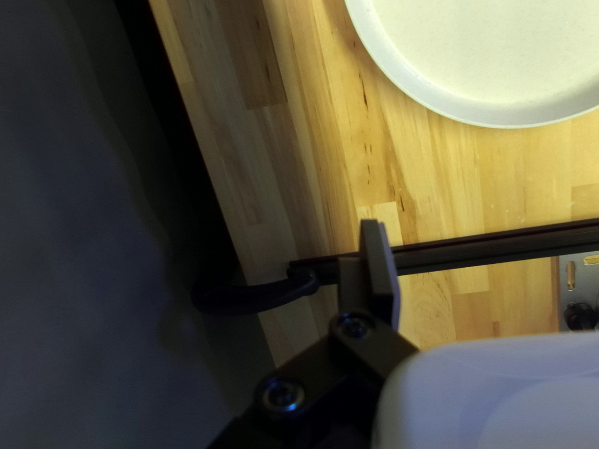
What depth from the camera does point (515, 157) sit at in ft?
1.216

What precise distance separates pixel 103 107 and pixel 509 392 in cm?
45.6

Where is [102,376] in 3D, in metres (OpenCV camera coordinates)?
(-0.161, 0.125, 0.394)

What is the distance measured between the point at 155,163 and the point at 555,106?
1.240 ft

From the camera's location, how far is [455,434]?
0.210ft

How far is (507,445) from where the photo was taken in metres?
0.061

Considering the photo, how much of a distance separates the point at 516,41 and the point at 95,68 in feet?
1.175

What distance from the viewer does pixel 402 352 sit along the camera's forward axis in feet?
0.305

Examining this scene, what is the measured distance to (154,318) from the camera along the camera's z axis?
0.470 metres

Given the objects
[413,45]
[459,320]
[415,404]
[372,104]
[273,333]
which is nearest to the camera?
[415,404]

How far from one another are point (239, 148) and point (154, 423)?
26.5cm

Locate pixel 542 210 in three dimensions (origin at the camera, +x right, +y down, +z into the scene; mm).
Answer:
(203, -12, 386)

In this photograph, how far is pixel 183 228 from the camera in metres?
0.539

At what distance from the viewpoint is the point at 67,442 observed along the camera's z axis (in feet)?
1.152

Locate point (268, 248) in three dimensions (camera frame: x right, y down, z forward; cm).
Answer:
(-2.9, 2.3, 44.4)

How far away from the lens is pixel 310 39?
35.7cm

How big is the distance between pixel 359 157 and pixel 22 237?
0.259 m

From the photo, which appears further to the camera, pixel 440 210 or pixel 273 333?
pixel 273 333

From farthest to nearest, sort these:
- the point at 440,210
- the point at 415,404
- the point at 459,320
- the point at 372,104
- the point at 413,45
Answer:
the point at 459,320
the point at 440,210
the point at 372,104
the point at 413,45
the point at 415,404

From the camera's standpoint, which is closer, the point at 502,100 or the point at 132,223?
the point at 502,100

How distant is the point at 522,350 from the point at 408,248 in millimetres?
350

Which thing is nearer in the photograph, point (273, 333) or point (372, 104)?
point (372, 104)

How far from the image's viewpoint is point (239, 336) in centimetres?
59.2
